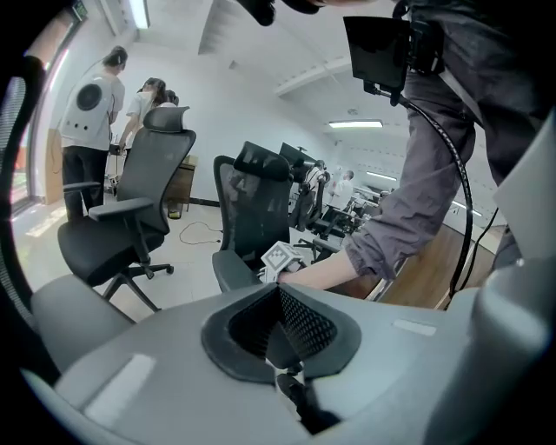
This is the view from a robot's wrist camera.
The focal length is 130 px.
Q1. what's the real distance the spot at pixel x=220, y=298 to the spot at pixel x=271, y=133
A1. 3.09 meters.

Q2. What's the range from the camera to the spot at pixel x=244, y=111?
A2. 2.09 meters.

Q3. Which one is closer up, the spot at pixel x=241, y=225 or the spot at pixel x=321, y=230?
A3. The spot at pixel x=241, y=225.

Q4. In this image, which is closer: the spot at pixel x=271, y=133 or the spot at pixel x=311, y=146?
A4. The spot at pixel x=271, y=133.

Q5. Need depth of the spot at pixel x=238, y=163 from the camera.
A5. 0.61 meters.

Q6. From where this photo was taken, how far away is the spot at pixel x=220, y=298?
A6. 0.08 meters.

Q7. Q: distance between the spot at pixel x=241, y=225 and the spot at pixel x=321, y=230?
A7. 1.28 meters.

